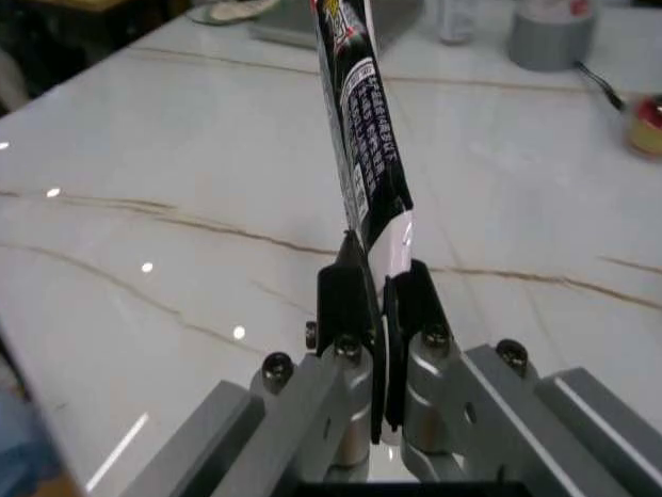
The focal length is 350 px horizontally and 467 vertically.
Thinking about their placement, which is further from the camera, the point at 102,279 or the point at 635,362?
the point at 102,279

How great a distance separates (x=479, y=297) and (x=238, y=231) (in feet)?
0.71

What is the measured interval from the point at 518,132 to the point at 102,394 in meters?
0.41

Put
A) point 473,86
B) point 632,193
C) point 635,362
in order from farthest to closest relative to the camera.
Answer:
point 473,86, point 632,193, point 635,362

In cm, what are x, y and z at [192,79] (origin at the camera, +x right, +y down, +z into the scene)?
(-21.5, -19.7, 53.5)

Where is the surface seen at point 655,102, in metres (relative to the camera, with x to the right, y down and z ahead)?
(0.292, -0.098, 0.312)

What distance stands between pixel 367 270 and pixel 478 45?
0.44 meters

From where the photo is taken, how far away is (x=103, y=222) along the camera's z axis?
0.38 m

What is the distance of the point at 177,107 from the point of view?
0.49 metres

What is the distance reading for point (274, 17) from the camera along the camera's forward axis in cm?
57.6

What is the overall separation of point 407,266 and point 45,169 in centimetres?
53.8

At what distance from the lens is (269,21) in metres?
0.57

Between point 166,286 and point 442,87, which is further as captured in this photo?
point 442,87

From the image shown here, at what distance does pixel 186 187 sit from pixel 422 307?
1.129 ft

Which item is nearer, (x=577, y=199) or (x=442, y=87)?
(x=577, y=199)

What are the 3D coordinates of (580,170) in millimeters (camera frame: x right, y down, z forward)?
(226, -53, 313)

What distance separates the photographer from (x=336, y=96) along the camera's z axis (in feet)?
0.49

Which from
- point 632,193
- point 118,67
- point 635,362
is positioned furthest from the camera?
point 118,67

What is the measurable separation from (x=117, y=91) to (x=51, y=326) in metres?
0.36

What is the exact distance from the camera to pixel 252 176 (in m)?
0.38

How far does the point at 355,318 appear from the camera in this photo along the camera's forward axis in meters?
0.10

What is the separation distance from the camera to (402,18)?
0.54m

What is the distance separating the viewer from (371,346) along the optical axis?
98 millimetres
